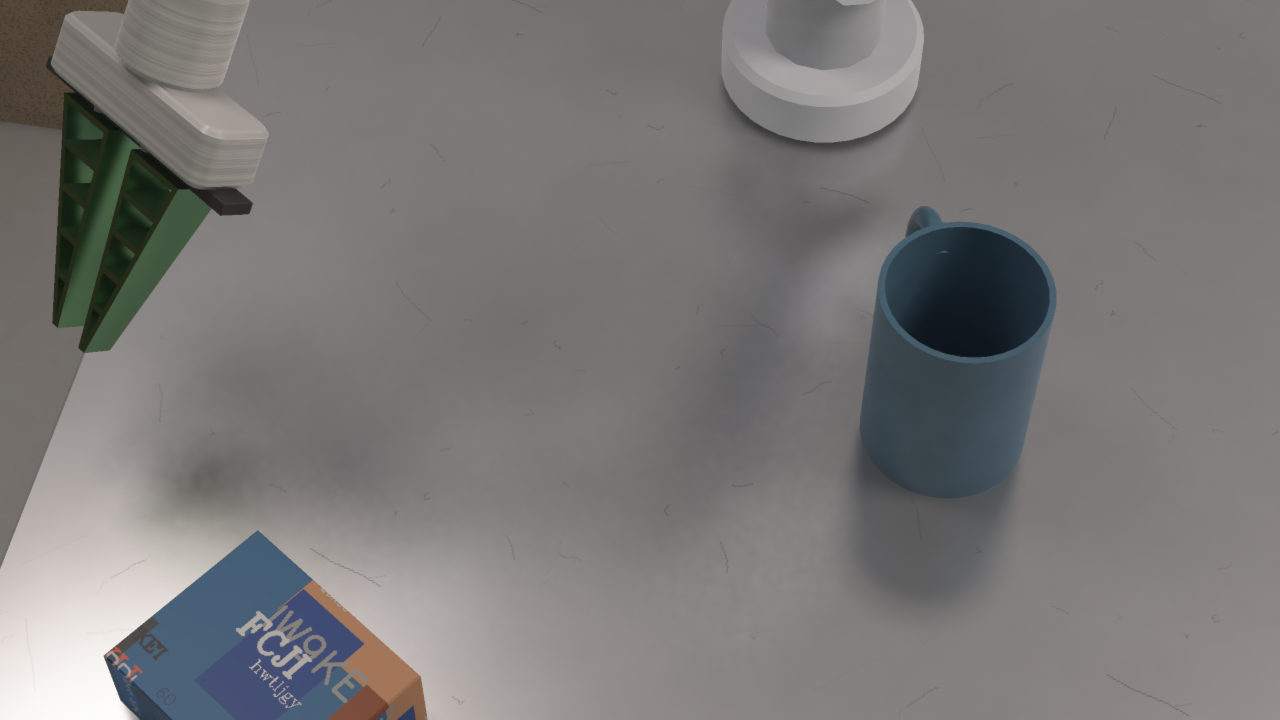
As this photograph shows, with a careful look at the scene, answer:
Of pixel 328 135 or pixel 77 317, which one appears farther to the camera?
pixel 328 135

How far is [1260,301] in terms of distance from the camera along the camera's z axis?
1.16 m

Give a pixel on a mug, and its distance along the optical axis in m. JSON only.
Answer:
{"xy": [942, 397], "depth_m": 1.034}

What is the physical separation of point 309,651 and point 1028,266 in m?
0.35

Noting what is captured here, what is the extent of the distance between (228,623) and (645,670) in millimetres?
182

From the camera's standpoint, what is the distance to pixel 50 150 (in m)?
2.26

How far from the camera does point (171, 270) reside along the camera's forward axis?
46.25 inches

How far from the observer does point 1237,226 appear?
1191 mm

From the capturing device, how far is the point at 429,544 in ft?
3.55

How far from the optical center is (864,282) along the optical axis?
117.0 cm

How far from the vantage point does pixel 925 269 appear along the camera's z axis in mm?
1074

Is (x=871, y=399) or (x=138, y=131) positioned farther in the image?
(x=871, y=399)

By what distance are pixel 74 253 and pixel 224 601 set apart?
0.17 meters

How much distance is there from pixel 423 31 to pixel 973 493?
1.305 ft

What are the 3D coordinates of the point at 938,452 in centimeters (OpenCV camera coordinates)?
(13.4, 4.2, 106.8)

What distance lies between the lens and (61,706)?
1035mm

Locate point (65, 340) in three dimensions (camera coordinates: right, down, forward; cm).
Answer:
(-51.4, -1.7, 212.8)

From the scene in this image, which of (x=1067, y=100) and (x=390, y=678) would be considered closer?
(x=390, y=678)
